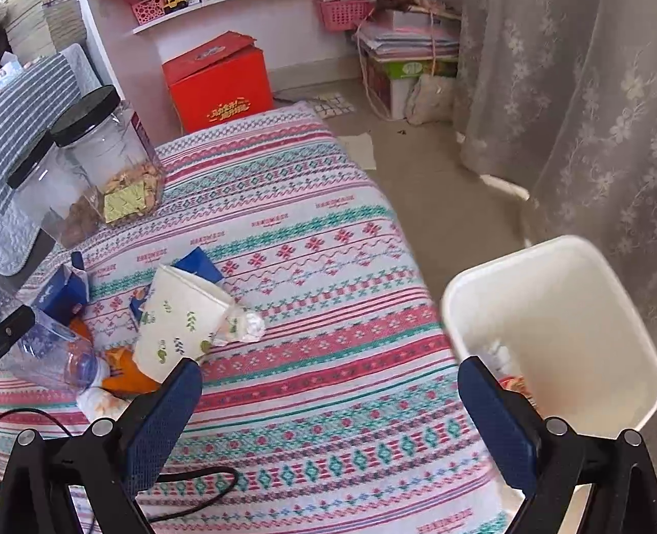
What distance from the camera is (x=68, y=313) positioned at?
0.263 m

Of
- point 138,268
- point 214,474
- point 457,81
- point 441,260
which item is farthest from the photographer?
point 457,81

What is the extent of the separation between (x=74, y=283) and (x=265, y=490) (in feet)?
0.927

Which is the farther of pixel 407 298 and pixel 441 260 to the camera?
pixel 441 260

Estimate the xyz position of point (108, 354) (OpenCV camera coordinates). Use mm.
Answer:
(-222, 87, 253)

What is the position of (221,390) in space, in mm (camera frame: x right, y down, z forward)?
(-88, 101, 235)

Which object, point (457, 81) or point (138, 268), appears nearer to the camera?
point (138, 268)

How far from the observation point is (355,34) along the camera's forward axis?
750 mm

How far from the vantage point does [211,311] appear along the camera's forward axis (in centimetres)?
20.8

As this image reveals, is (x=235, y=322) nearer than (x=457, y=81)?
Yes

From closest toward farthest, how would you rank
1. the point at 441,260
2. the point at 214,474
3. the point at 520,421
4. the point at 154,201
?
1. the point at 520,421
2. the point at 214,474
3. the point at 154,201
4. the point at 441,260

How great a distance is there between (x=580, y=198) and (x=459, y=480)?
0.477 m

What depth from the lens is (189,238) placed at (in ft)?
1.094

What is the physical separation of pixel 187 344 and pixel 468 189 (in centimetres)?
71.4

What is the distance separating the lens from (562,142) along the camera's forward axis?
1.318 ft

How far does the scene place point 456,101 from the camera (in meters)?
0.735

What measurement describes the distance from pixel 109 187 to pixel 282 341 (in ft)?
0.964

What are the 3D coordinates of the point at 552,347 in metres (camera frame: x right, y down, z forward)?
(0.325, 0.115, 0.362)

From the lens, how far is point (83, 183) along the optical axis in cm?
29.6

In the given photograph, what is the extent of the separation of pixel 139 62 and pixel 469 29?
3.041 ft

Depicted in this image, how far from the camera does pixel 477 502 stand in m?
0.164

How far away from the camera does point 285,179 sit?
0.362m

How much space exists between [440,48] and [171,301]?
2.876 feet
